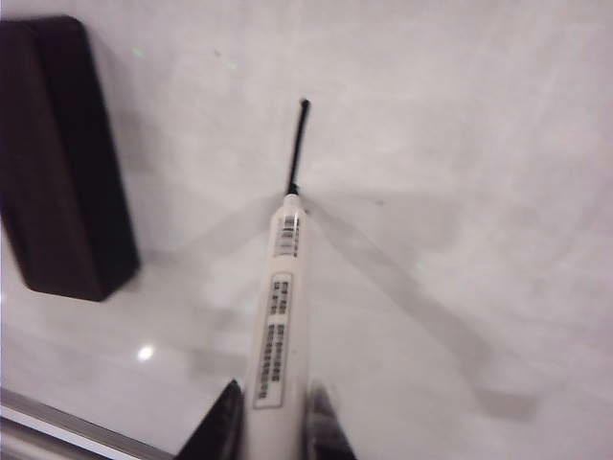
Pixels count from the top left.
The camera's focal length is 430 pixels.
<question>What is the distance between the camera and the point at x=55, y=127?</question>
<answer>17.1 centimeters</answer>
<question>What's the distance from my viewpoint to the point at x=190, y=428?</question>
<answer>29.1 centimeters</answer>
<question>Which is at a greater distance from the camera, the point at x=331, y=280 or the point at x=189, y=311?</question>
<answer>the point at x=189, y=311</answer>
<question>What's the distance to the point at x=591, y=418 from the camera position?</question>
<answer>20.6 centimeters</answer>
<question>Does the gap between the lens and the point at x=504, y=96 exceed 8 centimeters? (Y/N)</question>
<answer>Y</answer>
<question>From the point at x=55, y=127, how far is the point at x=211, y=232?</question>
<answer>7.6 centimeters</answer>
